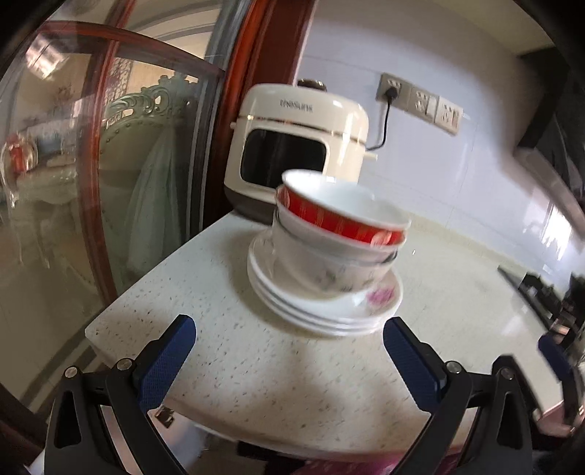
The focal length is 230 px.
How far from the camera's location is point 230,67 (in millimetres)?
330

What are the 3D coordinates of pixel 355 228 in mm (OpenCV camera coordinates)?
(32, -11, 108)

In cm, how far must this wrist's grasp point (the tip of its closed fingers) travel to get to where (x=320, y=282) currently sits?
2.5

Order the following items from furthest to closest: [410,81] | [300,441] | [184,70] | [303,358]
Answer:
[410,81] → [184,70] → [303,358] → [300,441]

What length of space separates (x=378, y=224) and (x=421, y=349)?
0.063 m

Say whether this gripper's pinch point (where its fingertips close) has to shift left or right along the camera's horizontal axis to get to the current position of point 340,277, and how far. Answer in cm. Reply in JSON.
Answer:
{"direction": "right", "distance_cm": 3.0}

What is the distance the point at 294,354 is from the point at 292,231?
3.13 inches

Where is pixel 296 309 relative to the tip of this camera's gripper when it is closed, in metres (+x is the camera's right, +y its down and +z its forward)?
(0.004, 0.003, 0.010)

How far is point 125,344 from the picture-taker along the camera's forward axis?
105 millimetres

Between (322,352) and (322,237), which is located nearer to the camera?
(322,237)

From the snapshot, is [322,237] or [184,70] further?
[184,70]

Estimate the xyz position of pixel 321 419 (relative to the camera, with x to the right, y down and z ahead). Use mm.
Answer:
(17, 94, 99)

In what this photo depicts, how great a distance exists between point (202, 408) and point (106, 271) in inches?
8.80

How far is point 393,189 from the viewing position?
0.520 m

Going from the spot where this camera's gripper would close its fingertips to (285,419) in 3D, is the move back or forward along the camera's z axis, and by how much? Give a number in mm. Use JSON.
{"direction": "back", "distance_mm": 34}

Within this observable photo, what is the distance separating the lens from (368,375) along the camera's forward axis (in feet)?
0.430

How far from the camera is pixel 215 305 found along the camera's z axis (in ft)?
0.522

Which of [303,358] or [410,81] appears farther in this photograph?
[410,81]

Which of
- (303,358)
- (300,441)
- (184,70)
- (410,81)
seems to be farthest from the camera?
(410,81)

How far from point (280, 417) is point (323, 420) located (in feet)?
0.080

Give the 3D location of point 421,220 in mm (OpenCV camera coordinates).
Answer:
(351, -80, 530)

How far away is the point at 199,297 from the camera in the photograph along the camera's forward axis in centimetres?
16.1

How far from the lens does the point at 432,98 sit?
377 mm

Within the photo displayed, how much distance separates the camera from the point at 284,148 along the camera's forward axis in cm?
24.2

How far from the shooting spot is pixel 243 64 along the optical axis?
0.344 metres

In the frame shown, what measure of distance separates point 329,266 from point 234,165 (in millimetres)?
212

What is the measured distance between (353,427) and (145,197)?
55.8cm
